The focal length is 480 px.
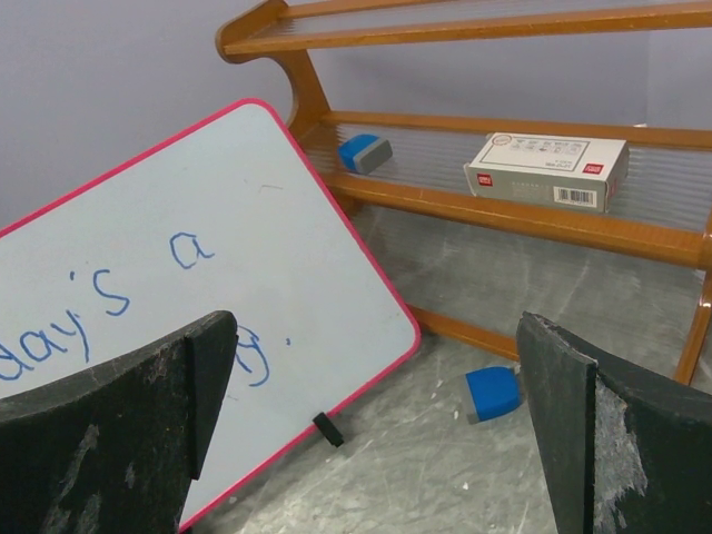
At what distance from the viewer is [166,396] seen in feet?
0.366

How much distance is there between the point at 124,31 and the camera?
0.673m

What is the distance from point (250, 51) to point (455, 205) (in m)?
0.273

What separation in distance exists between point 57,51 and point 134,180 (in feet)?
1.307

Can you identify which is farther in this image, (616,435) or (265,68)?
(265,68)

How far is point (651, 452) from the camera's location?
70 millimetres

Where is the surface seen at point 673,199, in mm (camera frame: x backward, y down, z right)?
(-336, -50, 235)

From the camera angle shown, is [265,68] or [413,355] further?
[265,68]

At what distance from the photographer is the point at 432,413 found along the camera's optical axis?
18.11 inches

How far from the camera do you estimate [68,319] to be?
1.415 ft

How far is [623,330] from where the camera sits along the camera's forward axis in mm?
446

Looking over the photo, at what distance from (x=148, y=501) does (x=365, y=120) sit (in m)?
0.550

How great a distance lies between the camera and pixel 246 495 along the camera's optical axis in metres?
0.467

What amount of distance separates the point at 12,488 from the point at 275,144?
0.433 m

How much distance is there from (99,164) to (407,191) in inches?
23.34

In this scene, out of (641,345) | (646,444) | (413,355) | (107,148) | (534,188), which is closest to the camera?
(646,444)

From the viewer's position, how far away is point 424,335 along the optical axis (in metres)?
0.531

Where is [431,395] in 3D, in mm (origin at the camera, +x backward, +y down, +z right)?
(-474, 127, 75)

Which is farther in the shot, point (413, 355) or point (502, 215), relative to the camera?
point (413, 355)

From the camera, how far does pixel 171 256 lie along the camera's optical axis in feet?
1.476

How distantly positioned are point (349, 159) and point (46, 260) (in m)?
0.291

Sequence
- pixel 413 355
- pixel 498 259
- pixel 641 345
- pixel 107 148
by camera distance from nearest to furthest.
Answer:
pixel 641 345, pixel 413 355, pixel 498 259, pixel 107 148

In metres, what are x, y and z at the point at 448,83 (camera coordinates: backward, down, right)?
(-0.670, -0.258, 0.132)
